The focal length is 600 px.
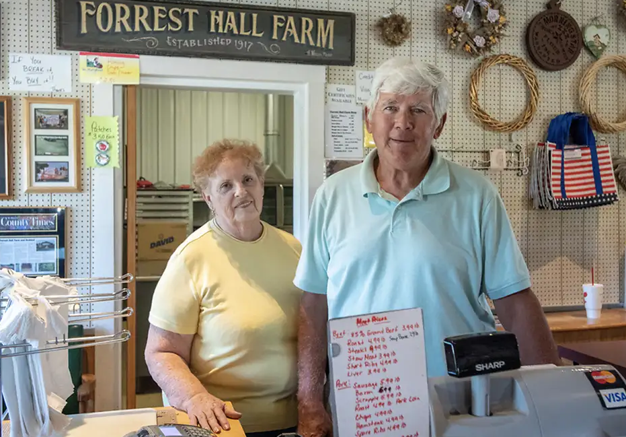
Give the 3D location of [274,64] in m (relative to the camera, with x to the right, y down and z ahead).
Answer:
(-0.18, -0.72, 2.83)

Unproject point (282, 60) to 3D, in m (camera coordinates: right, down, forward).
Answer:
(-0.15, -0.74, 2.83)

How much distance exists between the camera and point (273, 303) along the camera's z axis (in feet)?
5.83

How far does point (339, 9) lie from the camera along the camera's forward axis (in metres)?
2.90

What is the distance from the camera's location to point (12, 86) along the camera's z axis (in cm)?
256

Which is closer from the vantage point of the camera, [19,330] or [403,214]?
[19,330]

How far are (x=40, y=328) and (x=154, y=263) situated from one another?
2.99 m

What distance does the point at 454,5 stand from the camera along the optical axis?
299cm

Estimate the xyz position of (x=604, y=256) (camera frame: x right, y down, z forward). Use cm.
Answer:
(161, 21, 331)

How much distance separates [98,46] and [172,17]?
345 millimetres

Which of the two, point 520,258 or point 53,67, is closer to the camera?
point 520,258

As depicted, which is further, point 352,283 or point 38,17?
point 38,17

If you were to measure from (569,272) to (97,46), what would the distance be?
2632mm

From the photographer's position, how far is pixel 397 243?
5.07 feet

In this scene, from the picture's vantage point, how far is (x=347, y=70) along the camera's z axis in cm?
293

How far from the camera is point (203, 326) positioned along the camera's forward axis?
175 centimetres

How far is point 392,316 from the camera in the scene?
0.84m

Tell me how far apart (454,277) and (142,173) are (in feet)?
12.8

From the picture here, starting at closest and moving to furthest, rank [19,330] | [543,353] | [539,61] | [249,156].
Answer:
1. [19,330]
2. [543,353]
3. [249,156]
4. [539,61]

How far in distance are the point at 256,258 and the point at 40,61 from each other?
146 centimetres

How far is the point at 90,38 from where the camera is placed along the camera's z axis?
261 centimetres

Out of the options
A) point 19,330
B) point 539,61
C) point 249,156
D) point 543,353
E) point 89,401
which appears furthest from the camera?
point 539,61

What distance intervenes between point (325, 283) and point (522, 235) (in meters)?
1.84
